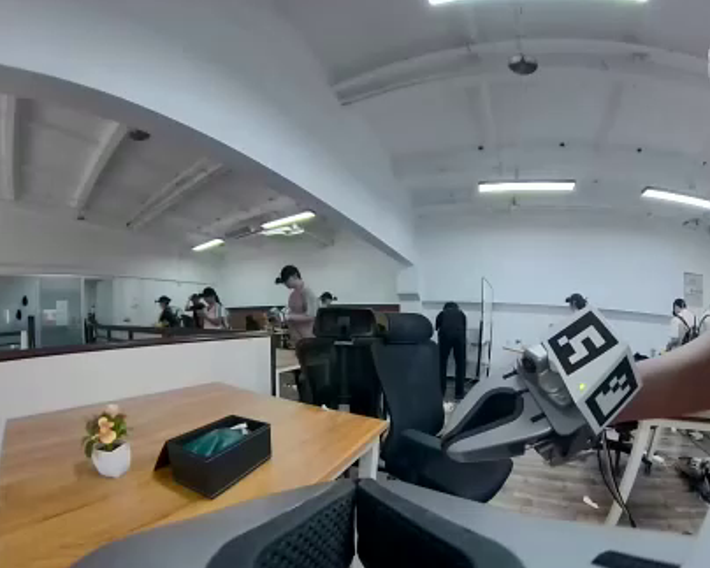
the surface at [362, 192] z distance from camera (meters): 3.18
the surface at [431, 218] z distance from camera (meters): 4.90
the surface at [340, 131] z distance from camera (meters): 2.80
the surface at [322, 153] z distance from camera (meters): 2.51
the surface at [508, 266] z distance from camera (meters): 4.15
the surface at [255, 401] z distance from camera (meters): 0.99
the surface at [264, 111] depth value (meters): 1.87
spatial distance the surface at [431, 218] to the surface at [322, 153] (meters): 2.94
